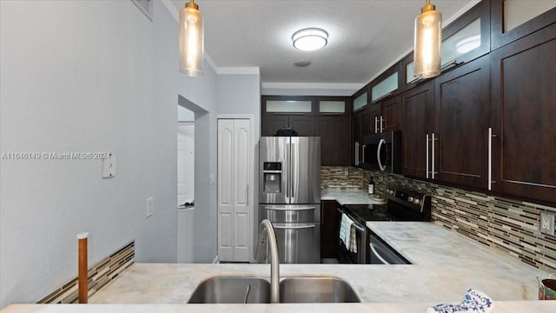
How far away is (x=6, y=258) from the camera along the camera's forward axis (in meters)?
0.76

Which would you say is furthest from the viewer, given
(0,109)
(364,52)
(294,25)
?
(364,52)

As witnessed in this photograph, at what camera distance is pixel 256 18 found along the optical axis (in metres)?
2.11

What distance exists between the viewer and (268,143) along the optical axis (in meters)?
3.42

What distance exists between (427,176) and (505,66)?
93cm

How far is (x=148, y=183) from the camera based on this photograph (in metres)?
1.60

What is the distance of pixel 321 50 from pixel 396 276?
2.31m

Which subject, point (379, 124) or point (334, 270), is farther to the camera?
point (379, 124)

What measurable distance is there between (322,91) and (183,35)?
3.53 m

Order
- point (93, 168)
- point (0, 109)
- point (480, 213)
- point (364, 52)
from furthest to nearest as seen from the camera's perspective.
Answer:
point (364, 52) > point (480, 213) > point (93, 168) > point (0, 109)

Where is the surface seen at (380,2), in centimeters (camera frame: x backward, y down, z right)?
(-188, -112, 74)

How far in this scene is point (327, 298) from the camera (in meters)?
1.24

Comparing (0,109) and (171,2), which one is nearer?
(0,109)

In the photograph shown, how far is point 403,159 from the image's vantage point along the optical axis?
8.07ft

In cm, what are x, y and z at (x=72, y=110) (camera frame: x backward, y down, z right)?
(-100, -18, -79)

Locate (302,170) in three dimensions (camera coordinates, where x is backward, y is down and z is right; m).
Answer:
(-3.41, 0.19, 0.33)

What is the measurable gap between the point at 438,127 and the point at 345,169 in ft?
7.76

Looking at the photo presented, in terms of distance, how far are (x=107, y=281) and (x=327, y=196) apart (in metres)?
2.94

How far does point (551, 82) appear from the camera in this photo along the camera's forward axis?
1.13 m

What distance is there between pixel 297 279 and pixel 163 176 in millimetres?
1151

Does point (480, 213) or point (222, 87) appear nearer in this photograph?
point (480, 213)

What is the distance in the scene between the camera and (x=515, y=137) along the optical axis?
130cm

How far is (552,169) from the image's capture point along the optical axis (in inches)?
43.9
